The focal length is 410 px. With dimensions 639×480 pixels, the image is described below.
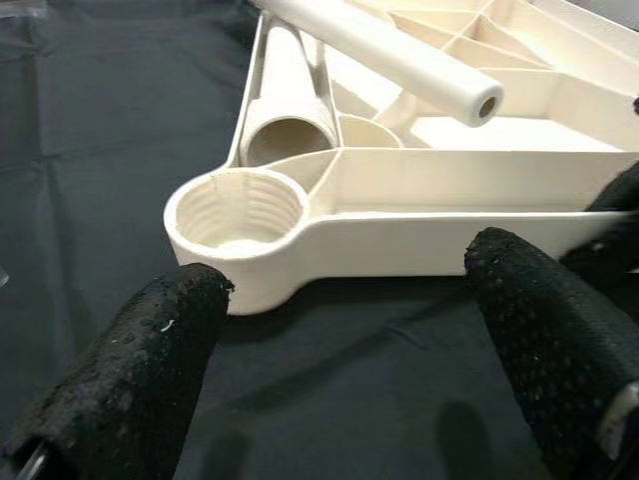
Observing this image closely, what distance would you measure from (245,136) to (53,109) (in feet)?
0.742

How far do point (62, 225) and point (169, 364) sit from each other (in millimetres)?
205

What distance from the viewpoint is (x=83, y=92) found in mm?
353

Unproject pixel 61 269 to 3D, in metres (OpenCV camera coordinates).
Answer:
(-0.135, 0.016, 0.205)

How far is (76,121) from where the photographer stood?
1.039ft

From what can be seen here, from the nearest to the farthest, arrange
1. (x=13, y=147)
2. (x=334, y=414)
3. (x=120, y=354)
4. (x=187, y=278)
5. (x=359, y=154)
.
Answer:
(x=120, y=354), (x=187, y=278), (x=334, y=414), (x=359, y=154), (x=13, y=147)

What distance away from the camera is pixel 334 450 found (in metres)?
0.153

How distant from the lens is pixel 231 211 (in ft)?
0.636

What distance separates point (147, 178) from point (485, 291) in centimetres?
24.0

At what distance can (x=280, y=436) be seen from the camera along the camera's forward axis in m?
0.156

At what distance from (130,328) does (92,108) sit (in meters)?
0.334

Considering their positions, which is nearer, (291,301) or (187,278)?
(187,278)

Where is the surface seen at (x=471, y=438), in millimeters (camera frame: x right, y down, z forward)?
(57, 78, 156)

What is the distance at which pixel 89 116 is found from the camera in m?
0.324

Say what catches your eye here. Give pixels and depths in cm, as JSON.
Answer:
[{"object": "corner socket", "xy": [236, 208], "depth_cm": 19.3}]

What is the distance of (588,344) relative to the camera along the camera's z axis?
0.202 ft

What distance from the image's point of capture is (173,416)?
6.9 cm

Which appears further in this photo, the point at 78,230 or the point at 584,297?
the point at 78,230
